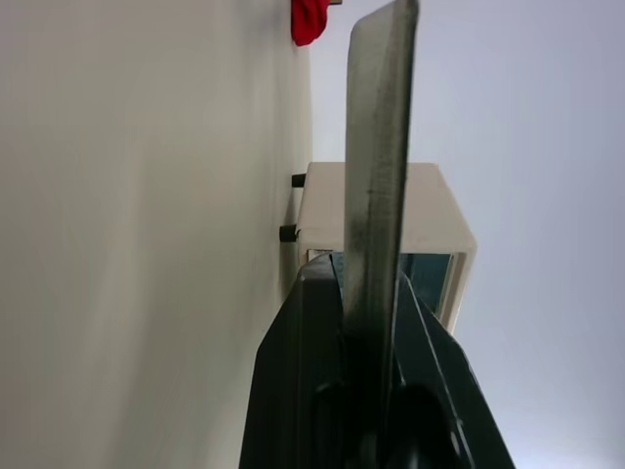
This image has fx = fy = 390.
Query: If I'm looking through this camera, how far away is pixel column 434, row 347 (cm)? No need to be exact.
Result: It's about 6 centimeters away.
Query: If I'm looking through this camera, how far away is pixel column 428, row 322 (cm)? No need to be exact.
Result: It's about 7 centimeters away.
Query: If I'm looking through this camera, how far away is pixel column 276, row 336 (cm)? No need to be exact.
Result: It's about 7 centimeters away.
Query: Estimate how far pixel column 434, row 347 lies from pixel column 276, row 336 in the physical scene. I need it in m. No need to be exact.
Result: roughly 0.03 meters
